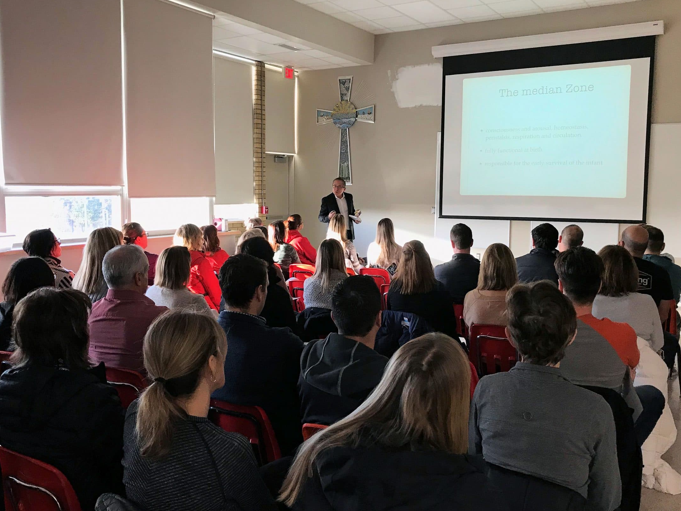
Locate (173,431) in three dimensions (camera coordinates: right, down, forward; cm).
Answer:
(-38, 40, 137)

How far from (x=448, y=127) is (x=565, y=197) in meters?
1.95

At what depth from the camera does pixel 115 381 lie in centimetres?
244

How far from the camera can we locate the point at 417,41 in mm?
8917

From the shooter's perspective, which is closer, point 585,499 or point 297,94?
point 585,499

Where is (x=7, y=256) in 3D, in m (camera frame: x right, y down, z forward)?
(-2.86, 0.01, 5.13)

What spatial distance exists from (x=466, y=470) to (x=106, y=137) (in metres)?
5.64

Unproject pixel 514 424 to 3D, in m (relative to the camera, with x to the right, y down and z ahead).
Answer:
(0.47, 0.46, 1.63)

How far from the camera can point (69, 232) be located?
589 centimetres

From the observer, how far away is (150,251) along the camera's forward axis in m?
6.75

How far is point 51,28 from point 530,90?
5.85 meters

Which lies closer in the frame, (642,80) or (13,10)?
(13,10)

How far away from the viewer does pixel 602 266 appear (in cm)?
249

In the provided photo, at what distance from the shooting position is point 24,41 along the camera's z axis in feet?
16.6

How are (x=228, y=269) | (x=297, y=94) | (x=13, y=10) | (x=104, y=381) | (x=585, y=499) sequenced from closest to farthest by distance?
(x=585, y=499) → (x=104, y=381) → (x=228, y=269) → (x=13, y=10) → (x=297, y=94)

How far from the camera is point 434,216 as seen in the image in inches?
360

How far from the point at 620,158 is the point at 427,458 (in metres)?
7.55

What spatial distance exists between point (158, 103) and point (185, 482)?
5.73 m

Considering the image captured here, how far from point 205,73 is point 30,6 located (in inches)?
86.7

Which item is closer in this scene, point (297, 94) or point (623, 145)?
point (623, 145)

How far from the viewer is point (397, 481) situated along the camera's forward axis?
3.50 feet

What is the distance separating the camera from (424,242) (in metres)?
9.23

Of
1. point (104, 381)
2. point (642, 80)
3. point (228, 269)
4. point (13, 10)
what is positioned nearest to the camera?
point (104, 381)
